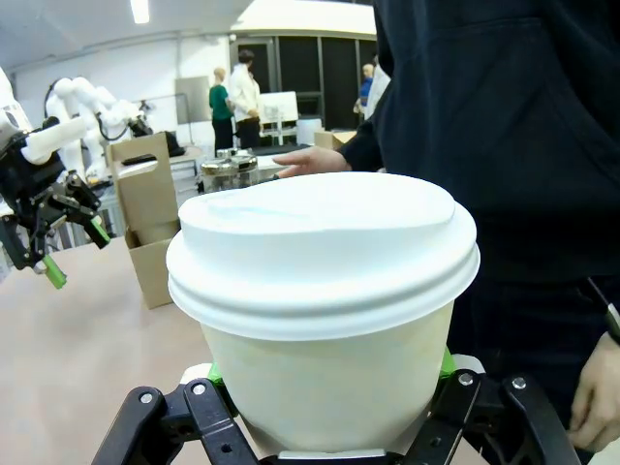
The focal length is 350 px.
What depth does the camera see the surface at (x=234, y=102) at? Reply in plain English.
From where the picture was taken, the surface at (x=234, y=102) is about 3.75 meters away.
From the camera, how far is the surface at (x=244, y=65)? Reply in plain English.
Looking through the camera, the surface at (x=244, y=65) is about 3.66 meters away.
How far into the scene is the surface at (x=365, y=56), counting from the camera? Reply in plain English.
The surface at (x=365, y=56) lies at roughly 6.47 meters from the camera.
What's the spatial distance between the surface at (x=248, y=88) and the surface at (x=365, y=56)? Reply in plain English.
The distance separating the surface at (x=248, y=88) and the surface at (x=365, y=56) is roughly 3.85 meters.
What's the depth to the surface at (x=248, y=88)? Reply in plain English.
The distance from the camera to the surface at (x=248, y=88) is 3.74 meters.
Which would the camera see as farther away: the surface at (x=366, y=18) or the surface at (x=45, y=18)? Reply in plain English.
Out of the surface at (x=366, y=18) and the surface at (x=45, y=18), the one further from the camera is the surface at (x=366, y=18).
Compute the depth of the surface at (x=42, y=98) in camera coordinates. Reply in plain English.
In this image, the depth of the surface at (x=42, y=98) is roughly 4.35 meters.
